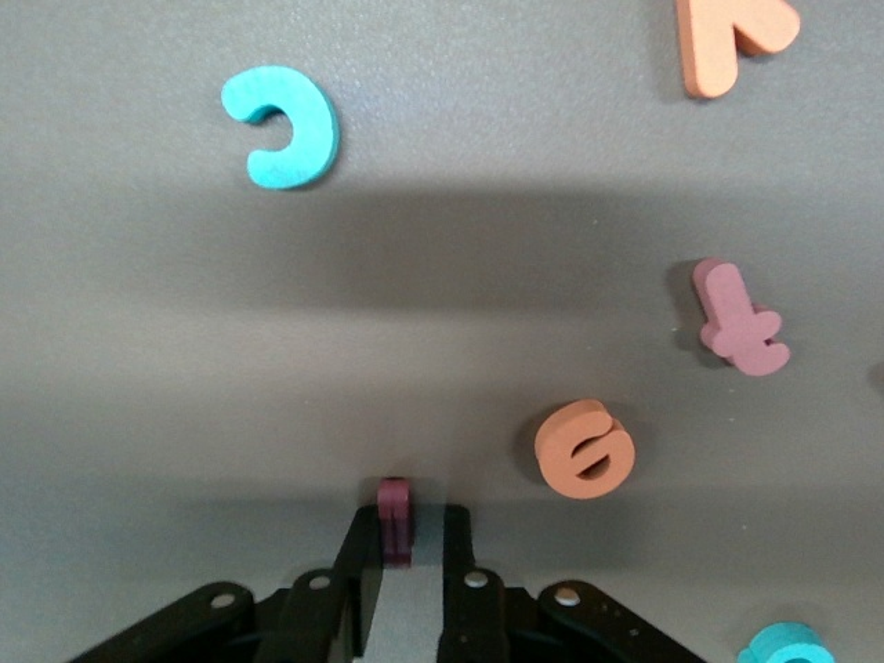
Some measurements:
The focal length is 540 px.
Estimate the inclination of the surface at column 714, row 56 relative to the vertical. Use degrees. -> 89°
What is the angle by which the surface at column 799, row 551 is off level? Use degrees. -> 0°
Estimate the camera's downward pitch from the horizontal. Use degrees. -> 71°
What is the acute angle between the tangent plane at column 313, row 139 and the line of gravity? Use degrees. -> 89°
